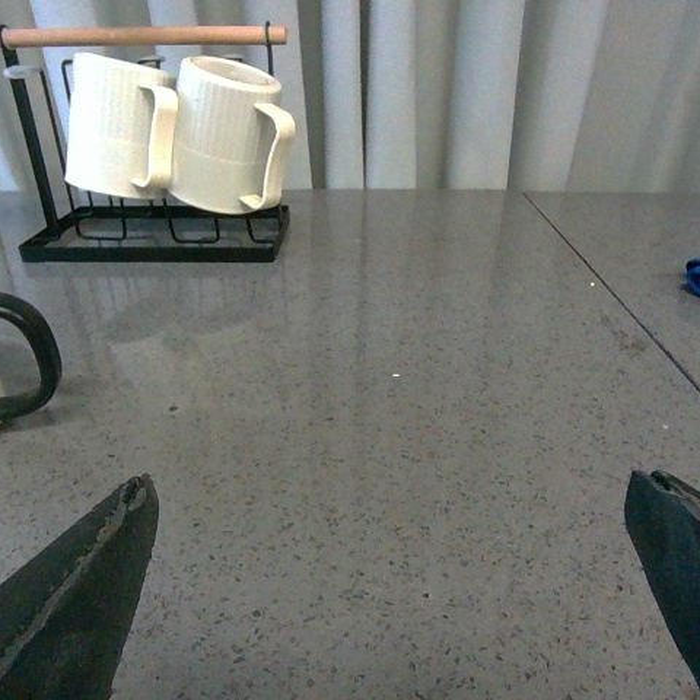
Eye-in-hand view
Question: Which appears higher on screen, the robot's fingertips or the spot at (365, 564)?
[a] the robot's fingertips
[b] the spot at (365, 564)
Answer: [a] the robot's fingertips

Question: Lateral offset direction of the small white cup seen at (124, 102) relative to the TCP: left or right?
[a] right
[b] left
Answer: [b] left

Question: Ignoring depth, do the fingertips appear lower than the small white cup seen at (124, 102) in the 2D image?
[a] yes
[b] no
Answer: [a] yes

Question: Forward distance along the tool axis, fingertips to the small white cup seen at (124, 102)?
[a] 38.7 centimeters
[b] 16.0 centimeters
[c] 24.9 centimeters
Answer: [a] 38.7 centimeters

